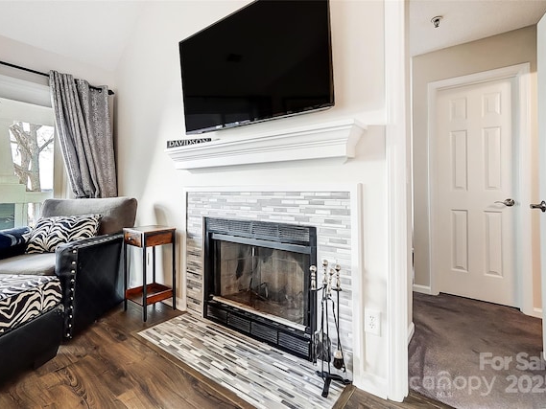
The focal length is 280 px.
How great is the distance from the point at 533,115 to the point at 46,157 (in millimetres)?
4311

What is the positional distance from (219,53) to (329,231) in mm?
1335

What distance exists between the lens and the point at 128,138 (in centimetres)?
284

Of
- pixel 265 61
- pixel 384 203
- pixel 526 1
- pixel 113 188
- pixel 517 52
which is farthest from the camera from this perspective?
pixel 113 188

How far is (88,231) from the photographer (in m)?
2.20

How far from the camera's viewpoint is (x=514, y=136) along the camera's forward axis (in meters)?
2.36

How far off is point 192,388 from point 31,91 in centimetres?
293

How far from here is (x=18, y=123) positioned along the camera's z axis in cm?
261

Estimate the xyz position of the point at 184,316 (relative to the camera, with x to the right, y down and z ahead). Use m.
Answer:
(-0.67, 0.85, 2.16)

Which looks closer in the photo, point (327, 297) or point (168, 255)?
point (327, 297)

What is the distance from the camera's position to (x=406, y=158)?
1498mm

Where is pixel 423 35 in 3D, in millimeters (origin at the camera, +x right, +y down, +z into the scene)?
(1265, -1419, 2401)

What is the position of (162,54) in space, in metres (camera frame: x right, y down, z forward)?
(-0.95, -1.30, 2.45)

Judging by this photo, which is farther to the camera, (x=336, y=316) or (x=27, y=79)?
(x=27, y=79)

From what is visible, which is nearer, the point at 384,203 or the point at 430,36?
the point at 384,203

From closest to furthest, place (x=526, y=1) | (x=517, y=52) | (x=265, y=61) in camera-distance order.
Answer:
(x=265, y=61), (x=526, y=1), (x=517, y=52)

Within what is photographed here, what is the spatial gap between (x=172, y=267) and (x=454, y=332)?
212 centimetres

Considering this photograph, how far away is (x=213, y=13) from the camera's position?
80.4 inches

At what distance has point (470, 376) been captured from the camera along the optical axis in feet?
4.86

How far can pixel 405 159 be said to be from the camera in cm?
138

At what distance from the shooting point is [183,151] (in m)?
2.04

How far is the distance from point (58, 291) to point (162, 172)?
1.16 metres

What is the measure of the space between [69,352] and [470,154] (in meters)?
3.38
